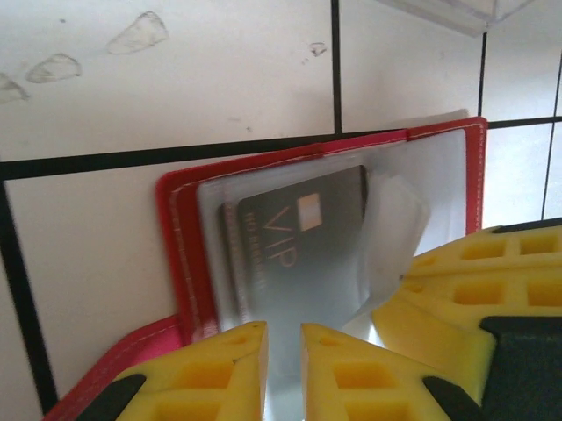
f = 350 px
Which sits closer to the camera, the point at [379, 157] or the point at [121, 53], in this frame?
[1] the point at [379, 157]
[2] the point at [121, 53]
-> 2
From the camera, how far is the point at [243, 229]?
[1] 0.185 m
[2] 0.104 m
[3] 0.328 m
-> 2
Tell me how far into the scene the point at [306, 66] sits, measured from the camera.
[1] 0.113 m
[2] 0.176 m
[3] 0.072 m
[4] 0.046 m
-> 1
